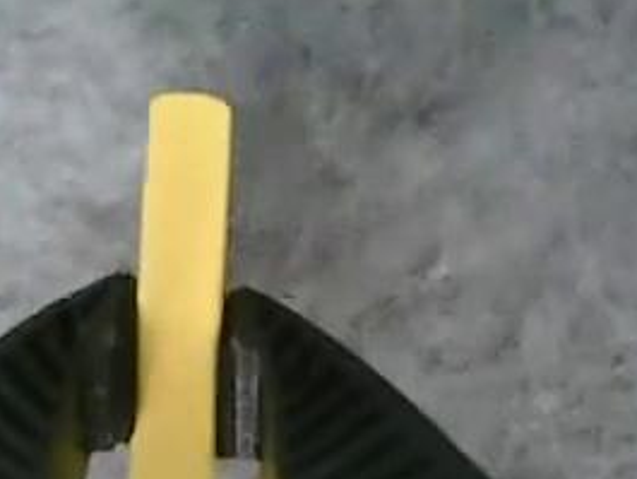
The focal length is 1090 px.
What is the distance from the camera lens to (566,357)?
160mm

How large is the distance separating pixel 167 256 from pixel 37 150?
0.029 metres

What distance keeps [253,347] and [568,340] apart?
0.055 metres

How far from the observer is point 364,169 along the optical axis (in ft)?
0.473

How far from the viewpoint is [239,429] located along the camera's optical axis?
0.400 ft

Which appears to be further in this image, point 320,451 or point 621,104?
point 621,104

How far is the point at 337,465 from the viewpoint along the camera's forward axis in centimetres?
10.3

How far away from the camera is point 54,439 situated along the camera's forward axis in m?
0.103

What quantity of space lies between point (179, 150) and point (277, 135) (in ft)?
0.067

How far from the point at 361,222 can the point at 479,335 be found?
25mm

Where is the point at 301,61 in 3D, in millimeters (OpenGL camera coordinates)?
(-2, 22, -136)

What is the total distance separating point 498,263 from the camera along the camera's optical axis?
152mm

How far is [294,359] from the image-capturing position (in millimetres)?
118

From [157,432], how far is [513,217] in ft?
0.181

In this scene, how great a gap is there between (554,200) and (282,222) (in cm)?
3.6

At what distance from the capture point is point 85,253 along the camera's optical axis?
149 millimetres

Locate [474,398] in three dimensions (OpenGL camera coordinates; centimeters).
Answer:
(2.2, -2.3, -16.3)

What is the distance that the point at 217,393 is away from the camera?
12.7 centimetres

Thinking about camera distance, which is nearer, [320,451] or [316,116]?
[320,451]

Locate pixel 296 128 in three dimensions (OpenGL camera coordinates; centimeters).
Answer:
(-0.3, 1.4, -14.1)
